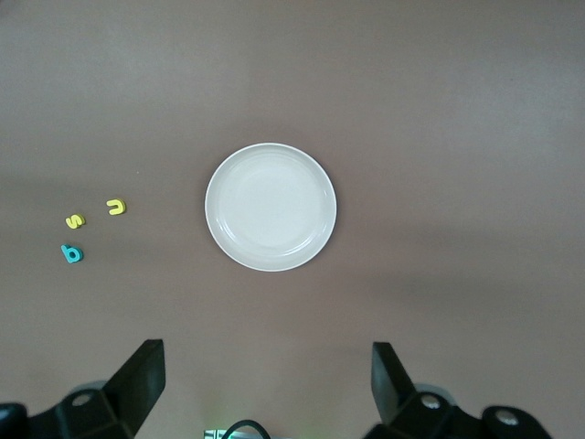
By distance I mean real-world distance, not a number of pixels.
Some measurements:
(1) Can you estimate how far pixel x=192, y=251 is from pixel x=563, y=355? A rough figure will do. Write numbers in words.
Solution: twenty-six inches
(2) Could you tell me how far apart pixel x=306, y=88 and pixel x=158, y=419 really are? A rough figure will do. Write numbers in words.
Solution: twenty-six inches
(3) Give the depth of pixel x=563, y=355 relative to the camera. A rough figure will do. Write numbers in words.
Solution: twenty-four inches
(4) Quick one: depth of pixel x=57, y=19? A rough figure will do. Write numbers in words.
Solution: twenty inches
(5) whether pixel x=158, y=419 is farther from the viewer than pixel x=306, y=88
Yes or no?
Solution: yes
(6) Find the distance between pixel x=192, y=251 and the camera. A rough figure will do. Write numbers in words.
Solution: twenty-three inches
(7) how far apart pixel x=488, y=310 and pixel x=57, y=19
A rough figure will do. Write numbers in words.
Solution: thirty-two inches
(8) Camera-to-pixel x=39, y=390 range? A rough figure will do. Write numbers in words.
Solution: twenty-six inches
